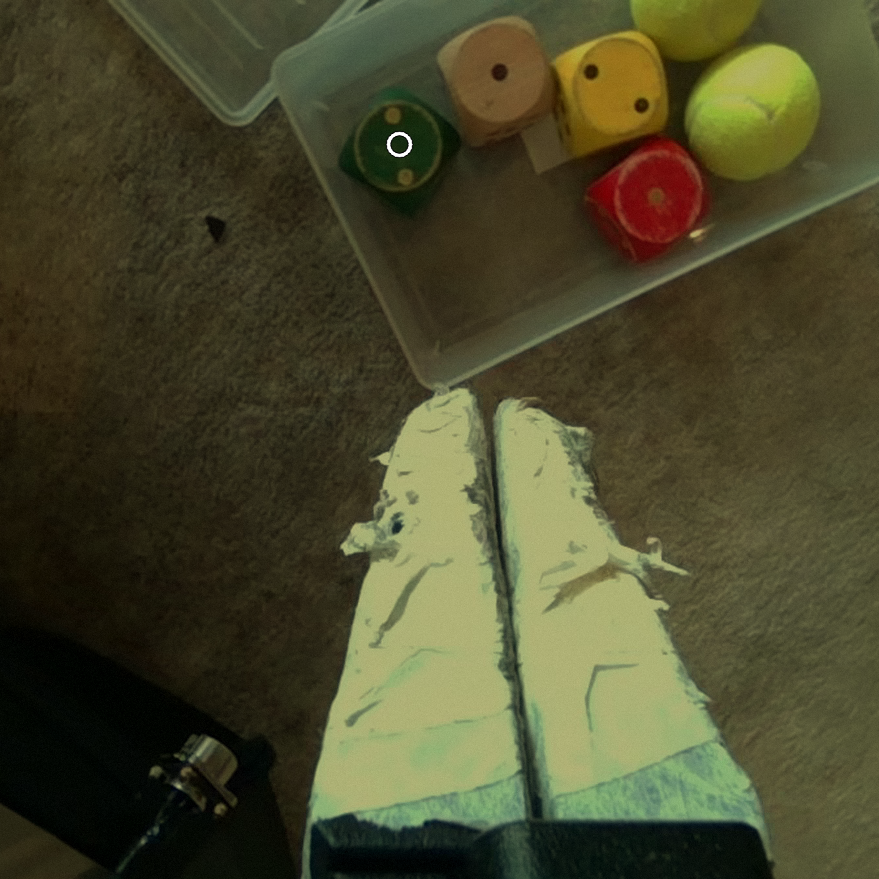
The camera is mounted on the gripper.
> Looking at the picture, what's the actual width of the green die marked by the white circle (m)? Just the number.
0.050
